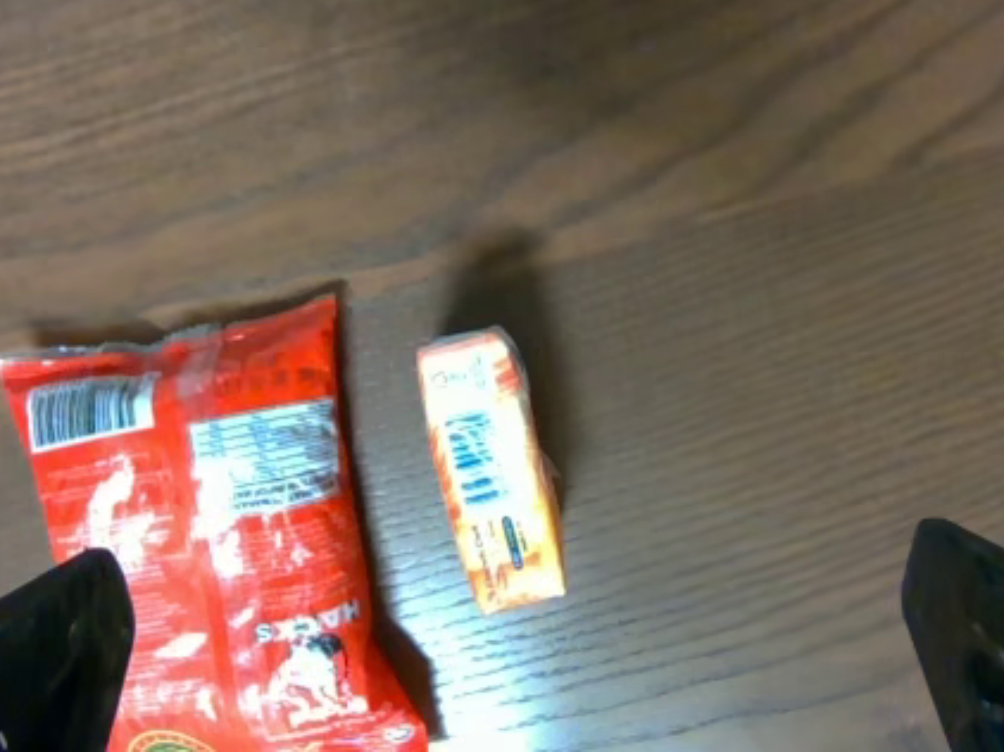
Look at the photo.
What would the orange box located at <486, 453> measure tip to tip? Answer: 7.6 centimeters.
Let me know whether the white barcode label located at <93, 408> exceeds 3.2 centimeters in width. Write 1 for yes and 0 for no. Answer: 0
Wider than 5.6 centimeters? I mean the orange box located at <486, 453>. Write 1 for yes and 0 for no. Answer: 0
i need the depth for the orange box located at <486, 453> Answer: 20.8 centimeters.
